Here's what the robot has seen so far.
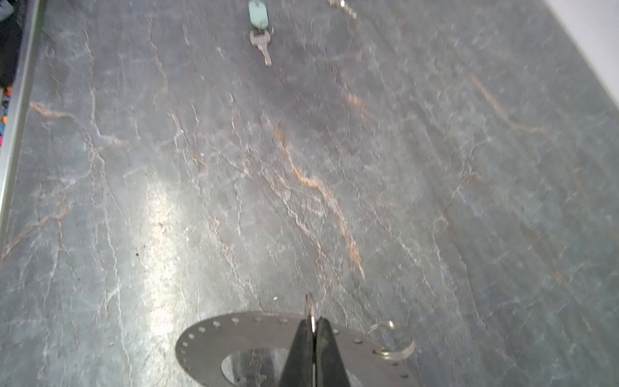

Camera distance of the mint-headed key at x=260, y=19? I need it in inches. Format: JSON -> {"estimate_in": 12.3}
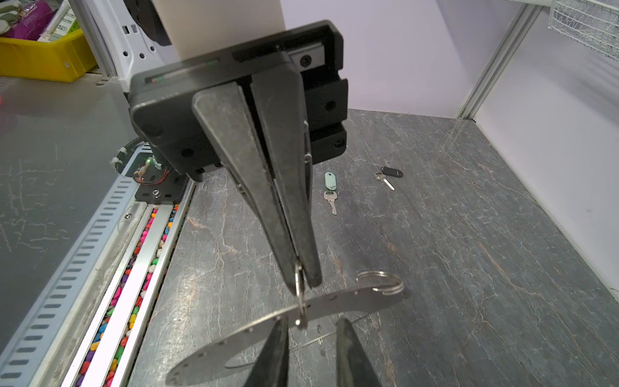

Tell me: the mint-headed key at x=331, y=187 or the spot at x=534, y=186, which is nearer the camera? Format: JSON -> {"estimate": "mint-headed key at x=331, y=187"}
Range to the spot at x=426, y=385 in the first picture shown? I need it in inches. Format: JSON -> {"estimate_in": 8.0}
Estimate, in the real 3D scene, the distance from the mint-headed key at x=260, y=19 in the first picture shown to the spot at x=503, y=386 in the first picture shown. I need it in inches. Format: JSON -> {"estimate_in": 17.3}
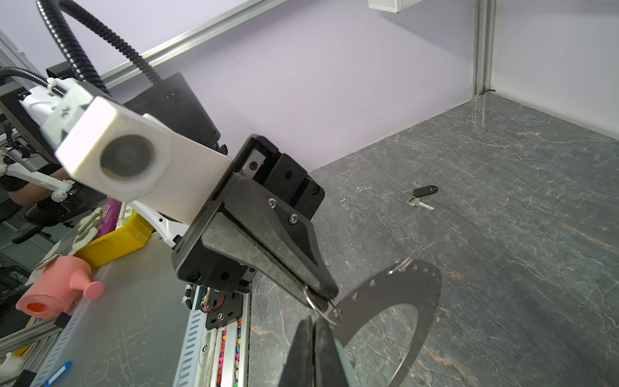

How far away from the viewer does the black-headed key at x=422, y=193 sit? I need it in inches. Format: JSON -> {"estimate_in": 19.6}
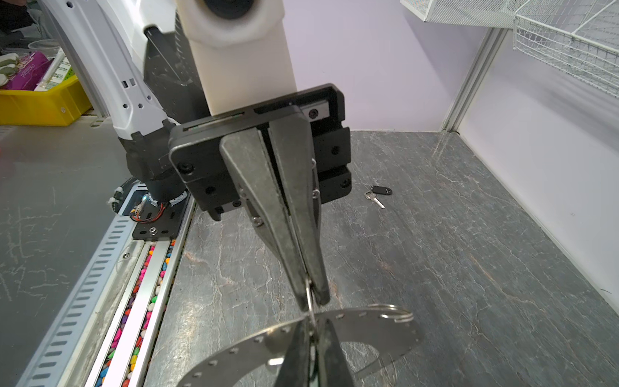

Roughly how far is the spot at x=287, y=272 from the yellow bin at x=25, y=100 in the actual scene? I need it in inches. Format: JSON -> {"estimate_in": 32.5}
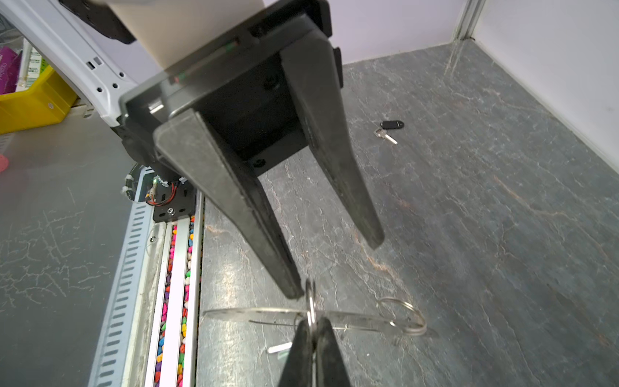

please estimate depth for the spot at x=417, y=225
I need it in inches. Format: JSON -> {"estimate_in": 15.5}
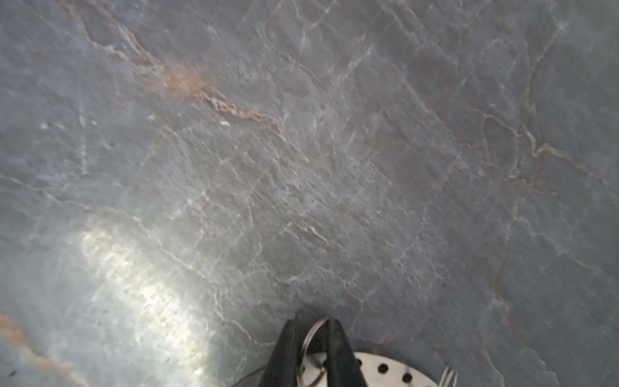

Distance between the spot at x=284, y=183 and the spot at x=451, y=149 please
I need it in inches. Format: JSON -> {"estimate_in": 2.8}
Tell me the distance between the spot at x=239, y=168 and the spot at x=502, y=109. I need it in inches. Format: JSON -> {"estimate_in": 4.5}
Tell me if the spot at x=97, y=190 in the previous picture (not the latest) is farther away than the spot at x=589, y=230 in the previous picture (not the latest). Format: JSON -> {"estimate": true}
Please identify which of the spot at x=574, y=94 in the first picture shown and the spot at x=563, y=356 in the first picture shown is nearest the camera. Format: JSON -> {"estimate": "spot at x=563, y=356 in the first picture shown"}
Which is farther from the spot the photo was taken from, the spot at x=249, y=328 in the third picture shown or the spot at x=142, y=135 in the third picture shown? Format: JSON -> {"estimate": "spot at x=249, y=328 in the third picture shown"}
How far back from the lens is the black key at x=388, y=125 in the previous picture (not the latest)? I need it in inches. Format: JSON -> {"estimate_in": 20.2}
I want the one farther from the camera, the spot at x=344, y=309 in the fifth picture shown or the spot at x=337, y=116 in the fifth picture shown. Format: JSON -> {"estimate": "spot at x=344, y=309 in the fifth picture shown"}
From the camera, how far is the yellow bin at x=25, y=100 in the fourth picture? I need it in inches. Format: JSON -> {"estimate_in": 22.4}
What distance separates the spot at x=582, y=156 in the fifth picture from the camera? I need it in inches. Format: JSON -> {"estimate_in": 17.1}
